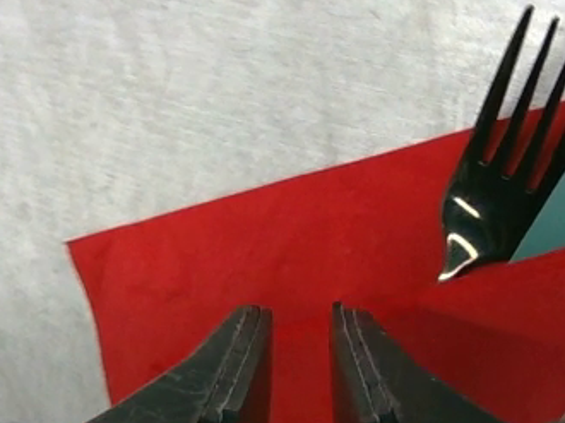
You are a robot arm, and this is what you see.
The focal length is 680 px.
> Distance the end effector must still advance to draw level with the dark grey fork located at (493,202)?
2.1 cm
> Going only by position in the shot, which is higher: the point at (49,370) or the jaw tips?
the jaw tips
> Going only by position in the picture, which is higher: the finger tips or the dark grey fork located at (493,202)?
the dark grey fork located at (493,202)
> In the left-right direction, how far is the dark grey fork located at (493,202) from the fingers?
right: 4.7 cm
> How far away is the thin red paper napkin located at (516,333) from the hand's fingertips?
5.3 cm
